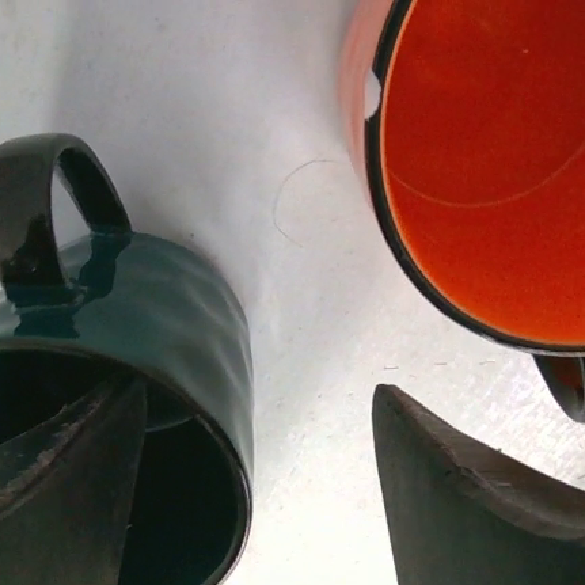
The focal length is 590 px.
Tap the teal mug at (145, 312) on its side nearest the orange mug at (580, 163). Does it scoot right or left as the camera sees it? Left.
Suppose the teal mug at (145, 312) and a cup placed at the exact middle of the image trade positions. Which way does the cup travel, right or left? Left.
